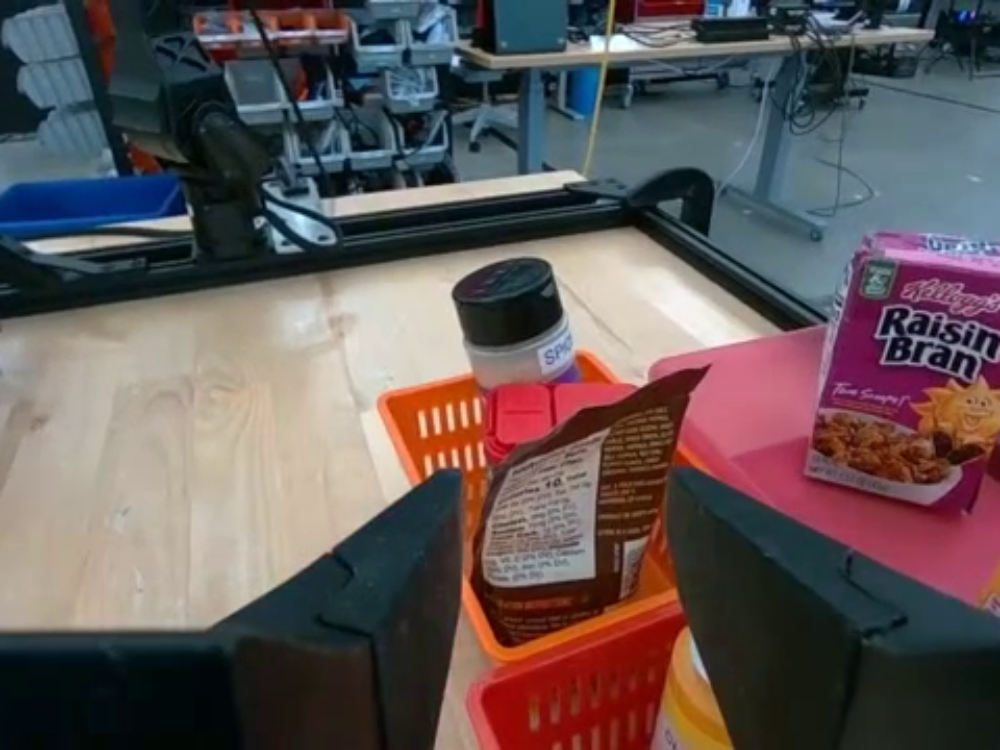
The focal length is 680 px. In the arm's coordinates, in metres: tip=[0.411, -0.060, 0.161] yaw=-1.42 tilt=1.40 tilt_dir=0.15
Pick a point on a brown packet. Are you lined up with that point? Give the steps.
Brown packet: at (571, 501)
Spot straight below the gripper: below the picture
Error right in the picture ≈ 0.011 m
Error up in the picture ≈ 0.085 m
Picture right, in the arm's axes = (cos(yaw), sin(yaw)) = (cos(-1.42), sin(-1.42)) = (0.150, -0.989)
Picture up, in the arm's axes = (-sin(yaw), cos(yaw)) = (0.989, 0.150)
Move = error right × picture right + error up × picture up = 0.011 × (0.150, -0.989) + 0.085 × (0.989, 0.150) = (0.086, 0.002) m
New position = tip + move = (0.411, -0.060) + (0.086, 0.002) = (0.497, -0.058) m
Distance to move = √(0.086² + 0.002²) = 0.086 m
Lined up (within 0.02 m)? 0.086 ≥ 0.02, so no
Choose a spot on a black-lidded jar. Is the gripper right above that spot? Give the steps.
Black-lidded jar: at (511, 315)
Spot straight below the gripper: below the picture
Error right in the picture ≈ -0.007 m
Error up in the picture ≈ 0.162 m
Picture right, in the arm's axes = (cos(yaw), sin(yaw)) = (cos(-1.42), sin(-1.42)) = (0.150, -0.989)
Picture up, in the arm's axes = (-sin(yaw), cos(yaw)) = (0.989, 0.150)
Move = error right × picture right + error up × picture up = -0.007 × (0.150, -0.989) + 0.162 × (0.989, 0.150) = (0.159, 0.031) m
New position = tip + move = (0.411, -0.060) + (0.159, 0.031) = (0.570, -0.029) m
Distance to move = √(0.159² + 0.031²) = 0.162 m
Lined up (within 0.02 m)? 0.162 ≥ 0.02, so no
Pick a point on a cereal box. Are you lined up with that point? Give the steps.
Cereal box: at (928, 365)
Spot straight below the gripper: below the picture
Error right in the picture ≈ 0.174 m
Error up in the picture ≈ 0.168 m
Picture right, in the arm's axes = (cos(yaw), sin(yaw)) = (cos(-1.42), sin(-1.42)) = (0.150, -0.989)
Picture up, in the arm's axes = (-sin(yaw), cos(yaw)) = (0.989, 0.150)
Move = error right × picture right + error up × picture up = 0.174 × (0.150, -0.989) + 0.168 × (0.989, 0.150) = (0.192, -0.147) m
New position = tip + move = (0.411, -0.060) + (0.192, -0.147) = (0.603, -0.207) m
Distance to move = √(0.192² + (-0.147)²) = 0.242 m
Lined up (within 0.02 m)? 0.242 ≥ 0.02, so no
